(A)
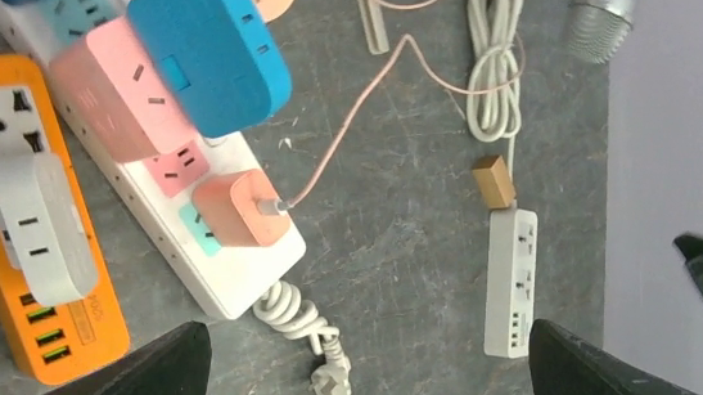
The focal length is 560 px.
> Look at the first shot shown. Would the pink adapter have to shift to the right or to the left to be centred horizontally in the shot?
right
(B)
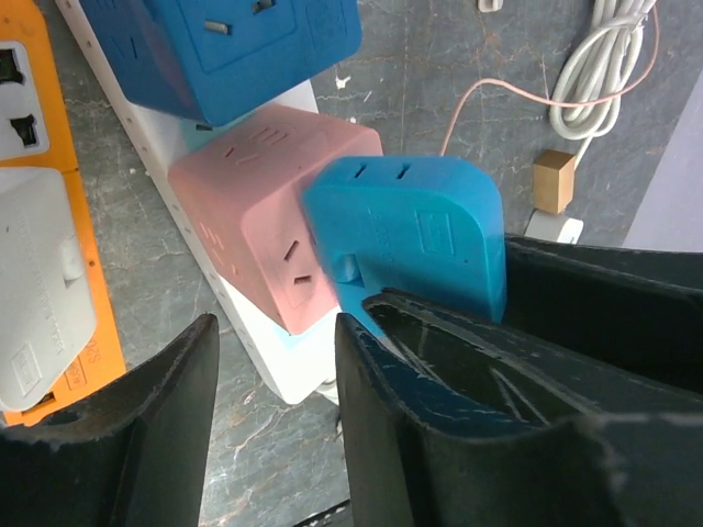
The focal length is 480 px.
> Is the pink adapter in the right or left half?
left
